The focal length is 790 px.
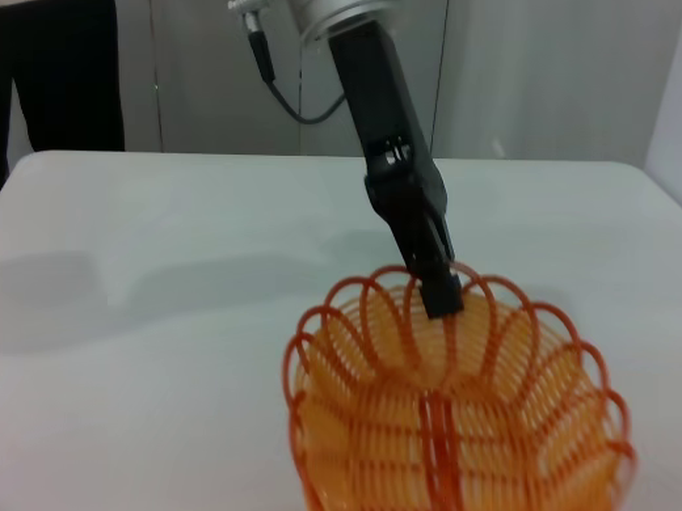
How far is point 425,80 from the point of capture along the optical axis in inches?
68.04

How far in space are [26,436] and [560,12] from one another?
963 millimetres

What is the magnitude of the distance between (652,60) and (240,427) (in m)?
0.704

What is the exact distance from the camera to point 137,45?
162.4 centimetres

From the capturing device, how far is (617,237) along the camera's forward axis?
69.2 cm

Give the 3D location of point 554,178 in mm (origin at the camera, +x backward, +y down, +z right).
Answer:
(-794, -77, 214)

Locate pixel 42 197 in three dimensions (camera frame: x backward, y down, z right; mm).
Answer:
(-664, -47, -243)

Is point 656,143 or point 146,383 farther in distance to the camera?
point 656,143

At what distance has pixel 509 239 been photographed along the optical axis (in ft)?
2.201

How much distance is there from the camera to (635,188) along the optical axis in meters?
0.793

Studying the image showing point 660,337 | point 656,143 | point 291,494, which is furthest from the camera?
point 656,143

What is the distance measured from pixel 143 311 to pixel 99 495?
163 millimetres

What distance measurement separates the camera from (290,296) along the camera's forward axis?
0.564 m

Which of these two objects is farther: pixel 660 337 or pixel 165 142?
pixel 165 142

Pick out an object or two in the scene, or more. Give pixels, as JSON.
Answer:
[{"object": "basket", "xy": [459, 447]}, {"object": "dark-clothed person", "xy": [33, 62]}]

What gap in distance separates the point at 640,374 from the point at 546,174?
32.6 cm

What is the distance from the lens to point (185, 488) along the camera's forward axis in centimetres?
40.3

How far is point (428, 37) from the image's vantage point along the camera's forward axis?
5.516 feet
